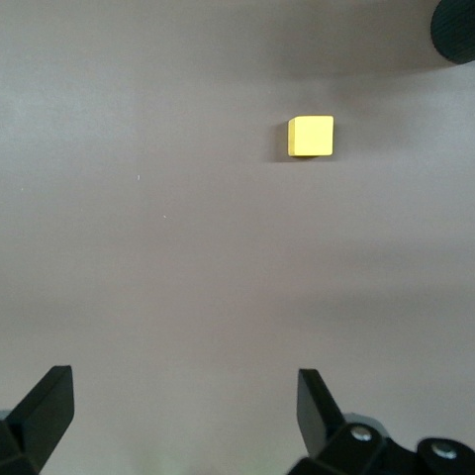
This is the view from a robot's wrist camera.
1. Would a 10 centimetres slot accommodate the block near (309, 131) widthwise? Return a boolean.
true
2. How far apart are the dark ribbed cylinder near (470, 29) and the block near (309, 131) in real space, point to point? Roughly is fine. Reply in plain English.
Looks like 21 centimetres.
